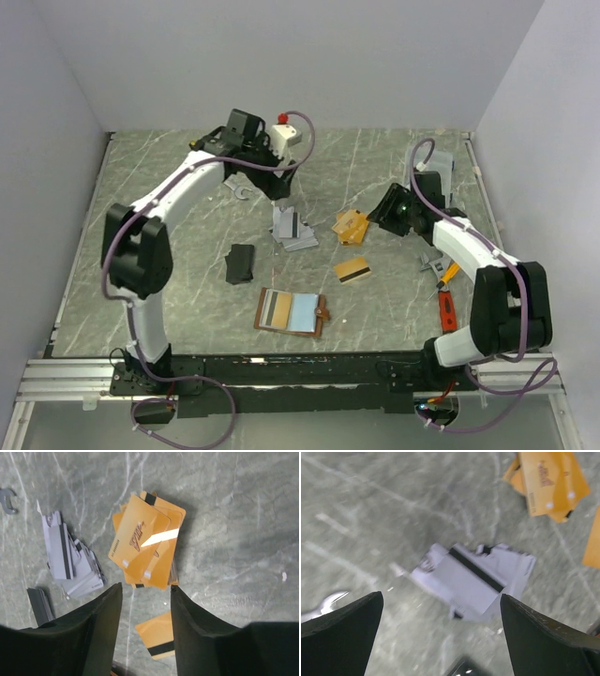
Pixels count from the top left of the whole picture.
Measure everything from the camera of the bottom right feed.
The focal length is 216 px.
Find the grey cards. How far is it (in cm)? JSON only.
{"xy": [473, 579], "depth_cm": 28.0}
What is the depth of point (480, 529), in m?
0.29
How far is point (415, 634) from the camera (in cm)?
29.4
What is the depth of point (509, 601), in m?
0.13
